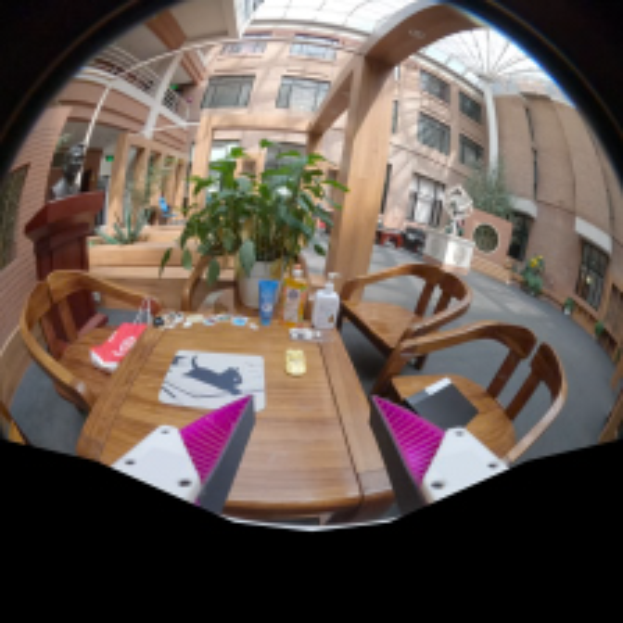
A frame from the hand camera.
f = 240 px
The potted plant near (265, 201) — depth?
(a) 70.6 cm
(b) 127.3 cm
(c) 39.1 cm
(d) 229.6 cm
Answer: (b)
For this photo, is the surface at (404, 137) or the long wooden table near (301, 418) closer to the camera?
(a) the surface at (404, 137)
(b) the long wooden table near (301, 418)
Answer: (b)
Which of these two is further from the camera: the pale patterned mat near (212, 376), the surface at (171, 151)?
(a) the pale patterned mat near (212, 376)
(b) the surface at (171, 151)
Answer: (b)
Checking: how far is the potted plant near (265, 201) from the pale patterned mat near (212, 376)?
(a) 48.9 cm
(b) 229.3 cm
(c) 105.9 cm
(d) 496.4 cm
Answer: (c)
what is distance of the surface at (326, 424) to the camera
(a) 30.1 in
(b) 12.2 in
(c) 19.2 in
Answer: (c)
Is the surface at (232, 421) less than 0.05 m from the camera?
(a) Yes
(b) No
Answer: (b)
